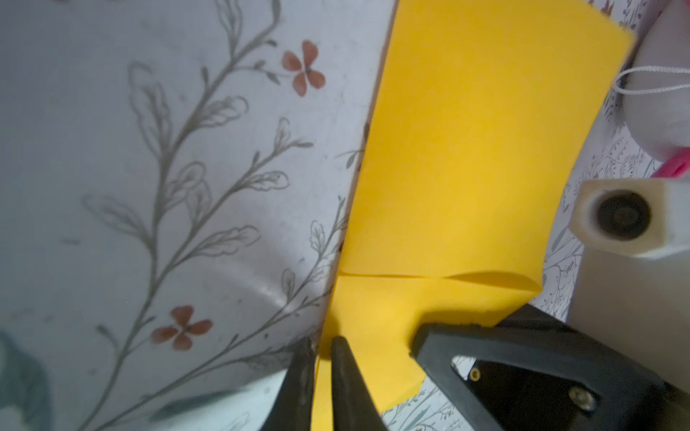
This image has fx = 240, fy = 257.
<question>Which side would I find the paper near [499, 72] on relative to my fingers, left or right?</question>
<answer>right</answer>
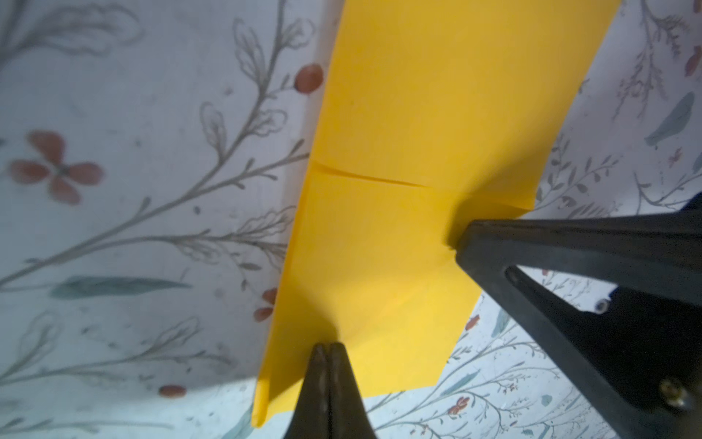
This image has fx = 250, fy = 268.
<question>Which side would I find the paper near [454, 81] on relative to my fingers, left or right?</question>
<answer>right</answer>
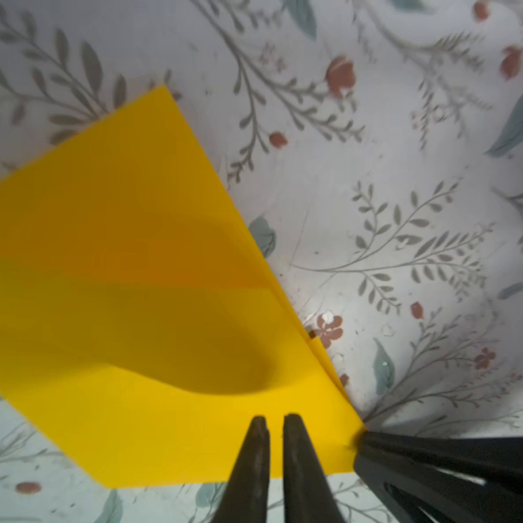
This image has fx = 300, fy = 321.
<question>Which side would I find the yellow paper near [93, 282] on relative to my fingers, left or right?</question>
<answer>left</answer>
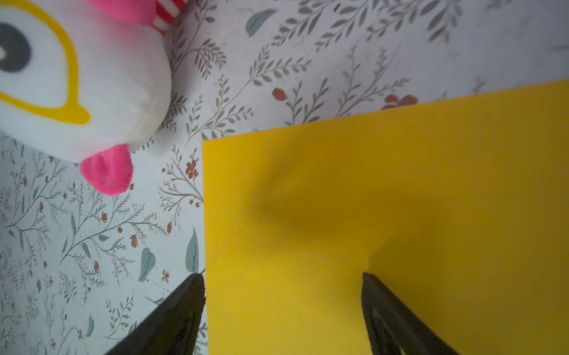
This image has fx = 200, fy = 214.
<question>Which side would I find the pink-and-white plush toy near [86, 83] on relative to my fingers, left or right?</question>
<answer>left</answer>
